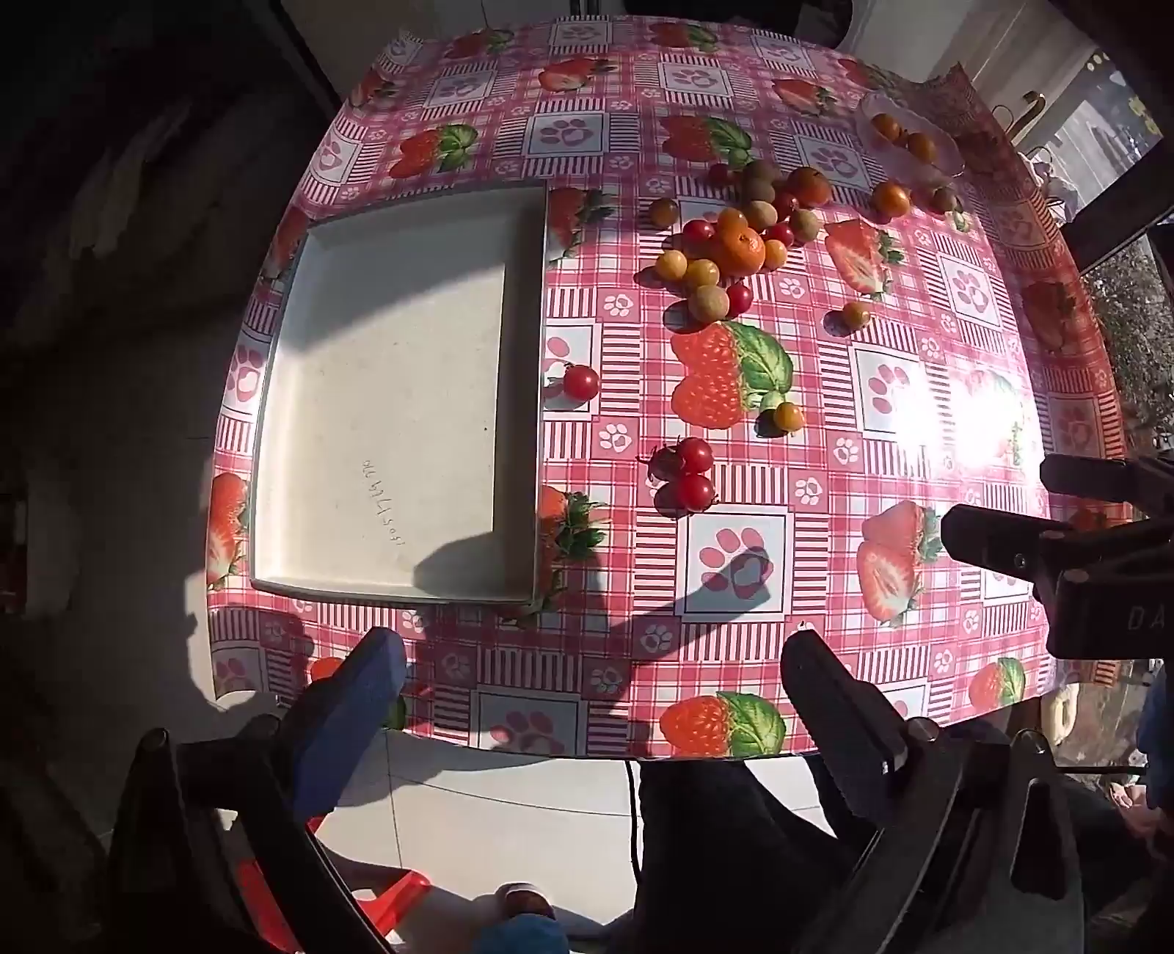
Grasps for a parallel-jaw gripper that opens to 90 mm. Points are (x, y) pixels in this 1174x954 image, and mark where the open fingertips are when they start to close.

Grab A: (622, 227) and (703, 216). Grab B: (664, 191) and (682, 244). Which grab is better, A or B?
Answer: A

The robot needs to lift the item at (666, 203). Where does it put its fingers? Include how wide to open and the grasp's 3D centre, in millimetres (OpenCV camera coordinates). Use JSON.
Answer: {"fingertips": [[639, 237], [683, 198]], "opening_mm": 58, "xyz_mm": [55, -217, 296]}

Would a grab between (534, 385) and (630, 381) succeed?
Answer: No

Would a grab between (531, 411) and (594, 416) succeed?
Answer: No

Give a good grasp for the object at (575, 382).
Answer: [[550, 394], [615, 381]]

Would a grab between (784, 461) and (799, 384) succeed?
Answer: Yes

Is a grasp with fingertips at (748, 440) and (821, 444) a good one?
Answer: No

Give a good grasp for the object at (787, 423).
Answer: [[768, 393], [804, 444]]

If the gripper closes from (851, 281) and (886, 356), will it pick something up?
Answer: No

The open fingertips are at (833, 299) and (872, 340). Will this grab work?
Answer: Yes

